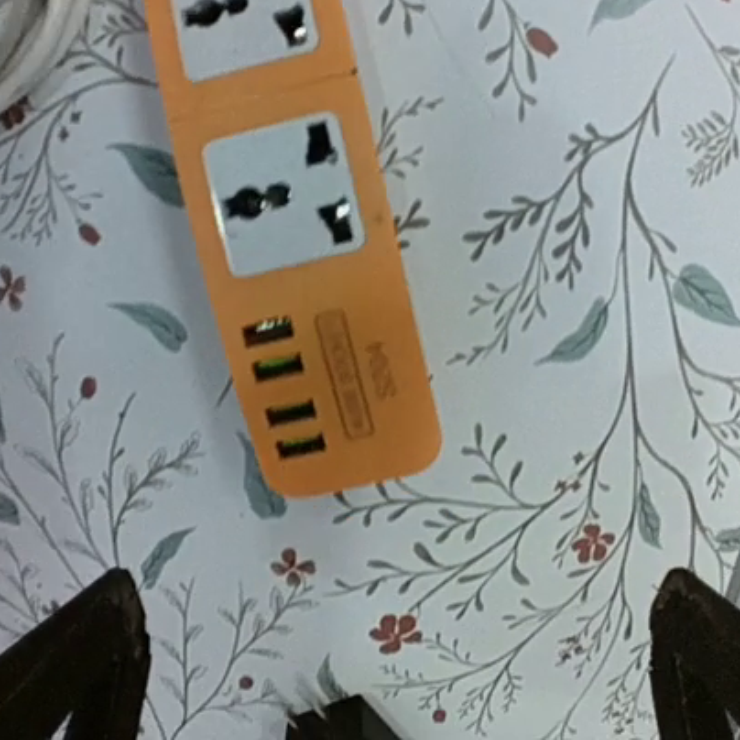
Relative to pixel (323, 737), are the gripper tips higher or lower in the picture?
Higher
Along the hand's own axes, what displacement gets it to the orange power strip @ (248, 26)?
3.6 centimeters to the left, 8.6 centimeters up and 9.2 centimeters forward
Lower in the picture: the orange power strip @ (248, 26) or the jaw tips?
The jaw tips
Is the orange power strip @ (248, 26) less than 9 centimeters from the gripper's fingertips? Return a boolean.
False
